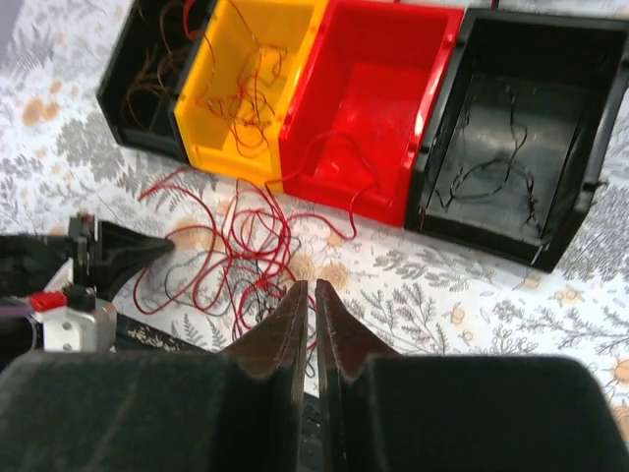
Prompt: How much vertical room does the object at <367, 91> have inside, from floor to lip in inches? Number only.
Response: 3.0

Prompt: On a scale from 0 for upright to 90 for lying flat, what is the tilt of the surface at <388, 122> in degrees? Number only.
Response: 89

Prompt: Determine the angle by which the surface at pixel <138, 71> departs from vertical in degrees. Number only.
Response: 14

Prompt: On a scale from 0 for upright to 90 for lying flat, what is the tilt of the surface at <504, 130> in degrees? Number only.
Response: 89

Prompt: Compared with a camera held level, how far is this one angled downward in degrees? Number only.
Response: 68

